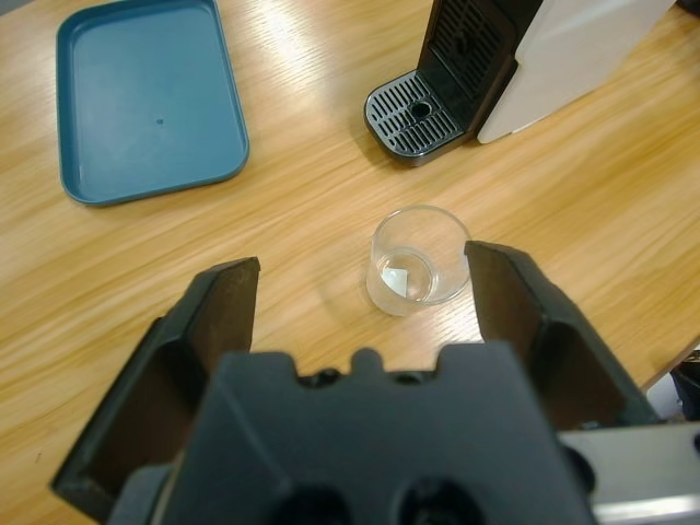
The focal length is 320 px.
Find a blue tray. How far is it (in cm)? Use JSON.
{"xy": [151, 125], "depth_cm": 31.6}
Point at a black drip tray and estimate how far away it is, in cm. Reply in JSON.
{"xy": [407, 117], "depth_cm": 31.1}
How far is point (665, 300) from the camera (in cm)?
30.7
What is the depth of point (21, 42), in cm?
33.2
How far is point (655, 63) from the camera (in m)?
0.375
